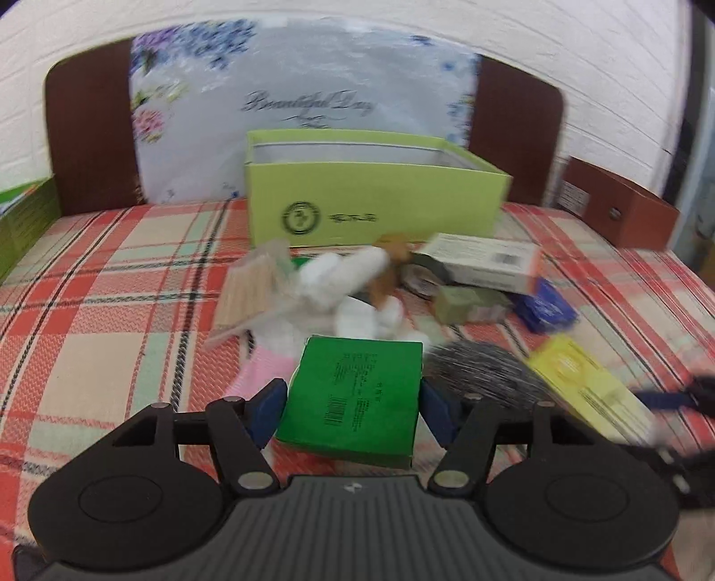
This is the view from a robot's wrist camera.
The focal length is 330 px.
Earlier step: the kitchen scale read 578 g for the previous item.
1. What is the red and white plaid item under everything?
It is a tablecloth.
2. So which is further, the surface at column 324, row 301 or the surface at column 325, row 214?
The surface at column 325, row 214.
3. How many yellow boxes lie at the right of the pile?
There is one yellow box.
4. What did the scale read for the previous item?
578 g
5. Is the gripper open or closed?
The gripper is closed around an object.
